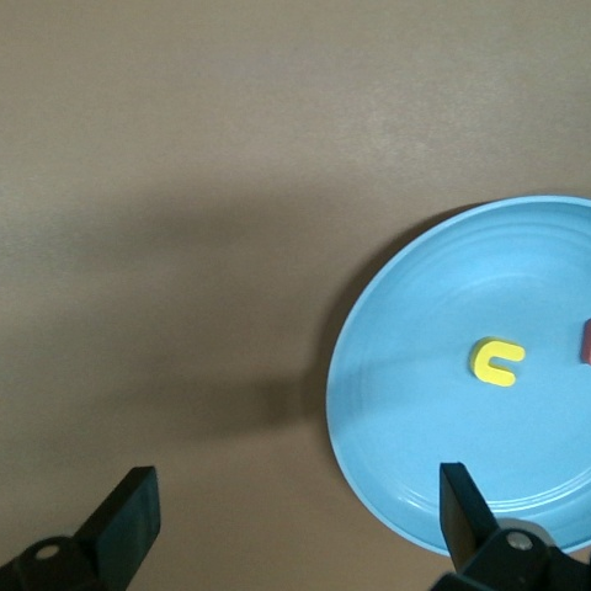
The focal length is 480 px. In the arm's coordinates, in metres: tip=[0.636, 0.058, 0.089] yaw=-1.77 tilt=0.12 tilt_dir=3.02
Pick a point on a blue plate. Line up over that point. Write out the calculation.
Blue plate: at (427, 308)
Where the gripper would land: (307, 370)
Gap right in the picture ≈ 0.060 m
Gap up in the picture ≈ 0.035 m
Picture right, in the arm's axes = (cos(yaw), sin(yaw)) = (cos(-1.77), sin(-1.77)) = (-0.198, -0.980)
Picture up, in the arm's axes = (-sin(yaw), cos(yaw)) = (0.980, -0.198)
Move = gap right · picture right + gap up · picture up = 0.060 · (-0.198, -0.980) + 0.035 · (0.980, -0.198) = (0.022, -0.066) m
Target = tip + move = (0.636, 0.058) + (0.022, -0.066) = (0.658, -0.008) m
Distance to move = √(0.022² + (-0.066)²) = 0.070 m
Lined up to begin with (within 0.02 m)? 0.070 ≥ 0.02, so no
